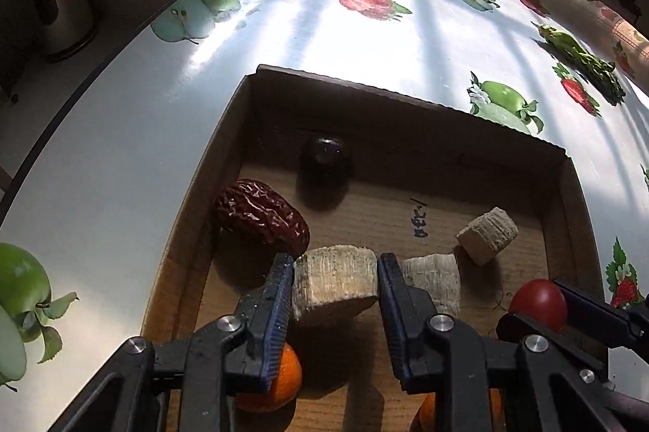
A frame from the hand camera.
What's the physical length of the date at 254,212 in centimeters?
4.2 cm
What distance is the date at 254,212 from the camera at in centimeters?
12.6 cm
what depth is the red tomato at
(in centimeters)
11.2 cm
